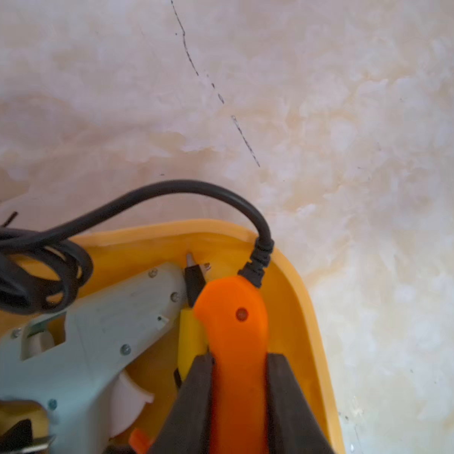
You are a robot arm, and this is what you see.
Input: Should you shift left or right to be lined up with the white hot melt glue gun at 61,369?
Output: Confirmed: left.
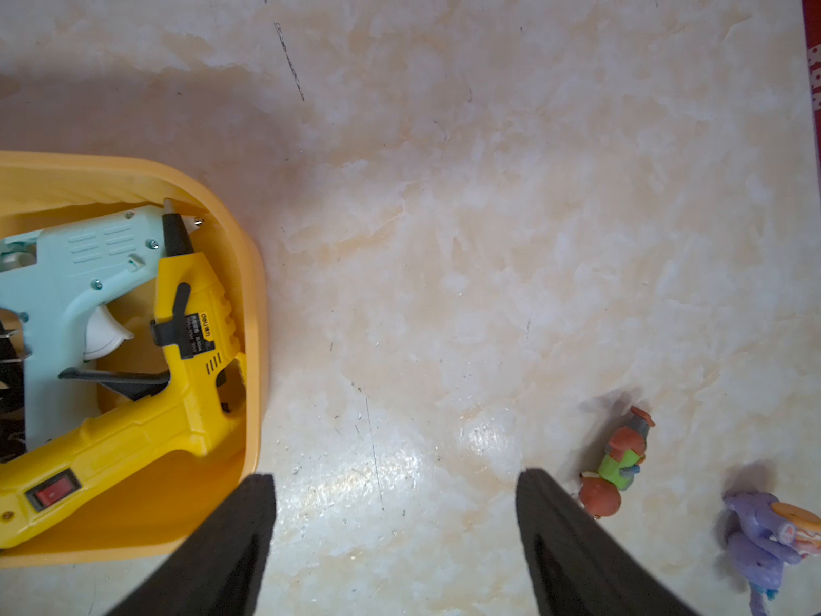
Input: Should you shift left or right to be lined up with the yellow glue gun at 24,495?
Output: Confirmed: left.
